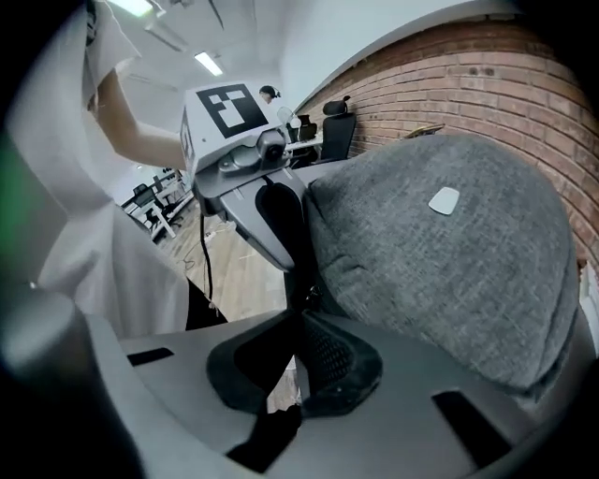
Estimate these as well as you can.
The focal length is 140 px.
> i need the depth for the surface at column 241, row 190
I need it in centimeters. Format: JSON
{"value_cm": 11.6}
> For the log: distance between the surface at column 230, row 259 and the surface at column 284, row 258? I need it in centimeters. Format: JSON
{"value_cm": 143.9}
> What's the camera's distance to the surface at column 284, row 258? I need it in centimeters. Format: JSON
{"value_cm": 12.5}
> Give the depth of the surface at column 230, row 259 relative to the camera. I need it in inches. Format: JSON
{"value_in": 53.7}
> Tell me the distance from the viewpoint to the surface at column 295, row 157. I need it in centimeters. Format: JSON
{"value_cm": 145.0}
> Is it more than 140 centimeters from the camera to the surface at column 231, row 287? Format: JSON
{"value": false}
